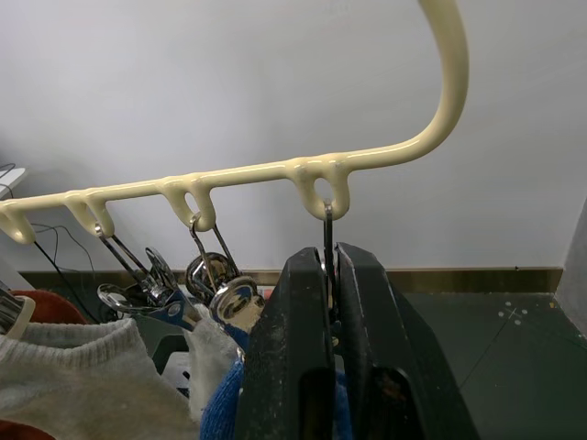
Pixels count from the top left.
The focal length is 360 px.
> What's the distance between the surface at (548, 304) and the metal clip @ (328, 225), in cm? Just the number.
115.1
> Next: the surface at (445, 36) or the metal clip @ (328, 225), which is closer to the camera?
surface at (445, 36)
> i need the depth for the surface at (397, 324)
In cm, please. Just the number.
6.7
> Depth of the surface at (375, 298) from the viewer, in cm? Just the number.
7.3
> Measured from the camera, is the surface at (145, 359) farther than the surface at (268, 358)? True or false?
true
